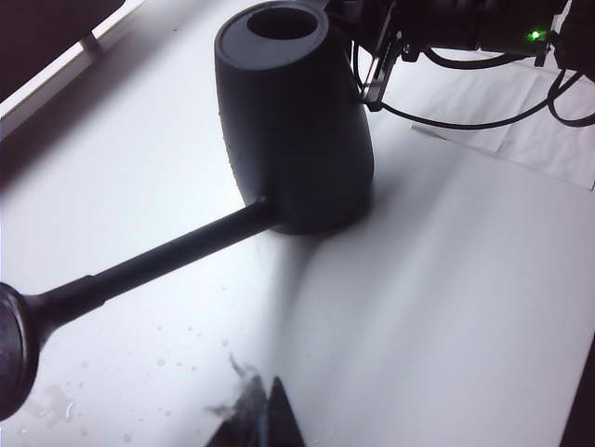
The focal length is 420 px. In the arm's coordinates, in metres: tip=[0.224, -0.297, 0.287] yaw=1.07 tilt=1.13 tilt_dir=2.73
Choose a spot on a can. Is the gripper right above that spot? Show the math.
Can: at (297, 129)
Where the gripper would land: below the image
Offset right in the image: about -0.021 m
Offset up in the image: about 0.219 m
Image right, in the arm's axes = (cos(yaw), sin(yaw)) = (cos(1.07), sin(1.07)) = (0.480, 0.877)
Image up, in the arm's axes = (-sin(yaw), cos(yaw)) = (-0.877, 0.480)
Move = offset right * image right + offset up * image up = -0.021 * (0.480, 0.877) + 0.219 * (-0.877, 0.480) = (-0.202, 0.087) m
New position = tip + move = (0.224, -0.297) + (-0.202, 0.087) = (0.022, -0.210) m
Length of the move = sqrt((-0.202)^2 + 0.087^2) = 0.220 m
Lined up (within 0.02 m)? 0.220 >= 0.02, so no
